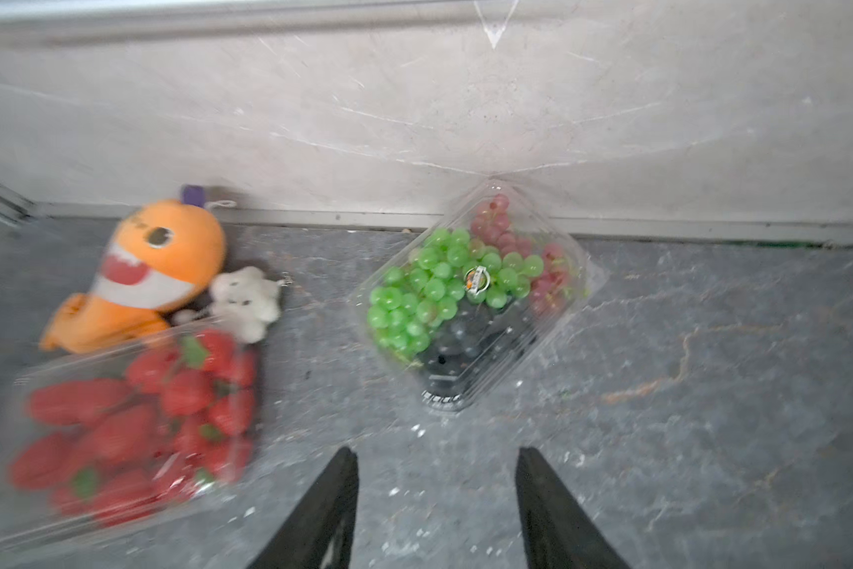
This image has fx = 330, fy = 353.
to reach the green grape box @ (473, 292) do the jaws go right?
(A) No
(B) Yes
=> (B)
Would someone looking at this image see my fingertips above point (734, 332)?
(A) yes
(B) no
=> (B)
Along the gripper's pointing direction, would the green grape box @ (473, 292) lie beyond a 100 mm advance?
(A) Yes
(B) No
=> (A)
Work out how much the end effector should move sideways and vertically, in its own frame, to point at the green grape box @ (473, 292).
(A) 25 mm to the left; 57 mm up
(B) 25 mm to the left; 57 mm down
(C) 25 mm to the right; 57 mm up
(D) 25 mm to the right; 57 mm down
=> (D)
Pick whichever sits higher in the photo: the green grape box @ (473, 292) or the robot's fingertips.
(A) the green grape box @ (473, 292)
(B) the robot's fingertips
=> (A)
